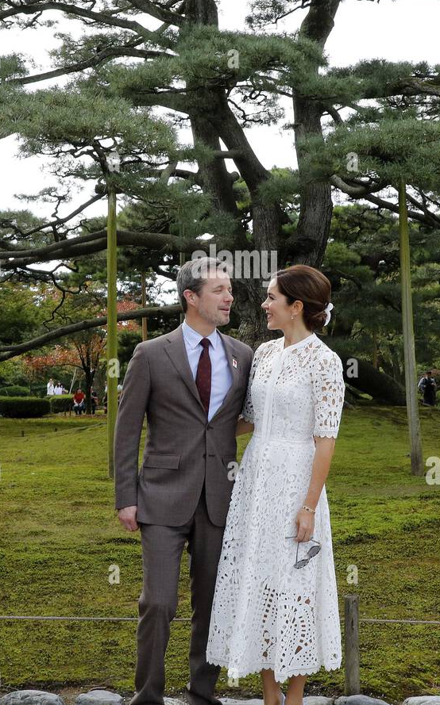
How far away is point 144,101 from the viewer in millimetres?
12071

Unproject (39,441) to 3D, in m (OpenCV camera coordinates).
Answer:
(-2.95, 1.45, 16.39)

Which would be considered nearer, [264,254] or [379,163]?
[379,163]

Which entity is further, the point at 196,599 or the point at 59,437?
the point at 59,437

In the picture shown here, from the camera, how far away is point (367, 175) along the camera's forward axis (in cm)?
1239

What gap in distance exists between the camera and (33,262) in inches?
604

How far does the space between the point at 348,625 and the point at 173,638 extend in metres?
1.40

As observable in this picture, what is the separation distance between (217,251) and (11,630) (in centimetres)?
910

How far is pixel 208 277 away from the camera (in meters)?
3.77

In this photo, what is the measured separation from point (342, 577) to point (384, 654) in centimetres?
170

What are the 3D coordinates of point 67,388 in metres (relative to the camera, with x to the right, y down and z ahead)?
(-6.36, 1.48, 41.60)

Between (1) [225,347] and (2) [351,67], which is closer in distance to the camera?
(1) [225,347]

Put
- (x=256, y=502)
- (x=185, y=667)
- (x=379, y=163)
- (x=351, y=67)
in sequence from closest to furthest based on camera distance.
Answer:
(x=256, y=502) < (x=185, y=667) < (x=379, y=163) < (x=351, y=67)

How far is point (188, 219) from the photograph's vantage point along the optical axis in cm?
1208

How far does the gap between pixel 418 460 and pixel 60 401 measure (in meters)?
23.8

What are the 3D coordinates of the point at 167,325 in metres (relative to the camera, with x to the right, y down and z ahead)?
(-1.33, -0.68, 25.00)

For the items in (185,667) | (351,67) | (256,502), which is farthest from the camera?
(351,67)

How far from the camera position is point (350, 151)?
37.1 ft

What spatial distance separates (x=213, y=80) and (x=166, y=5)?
513 cm

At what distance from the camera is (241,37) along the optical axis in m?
11.6

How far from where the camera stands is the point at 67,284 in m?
23.7

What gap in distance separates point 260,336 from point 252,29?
498 centimetres

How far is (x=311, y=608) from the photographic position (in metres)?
3.74
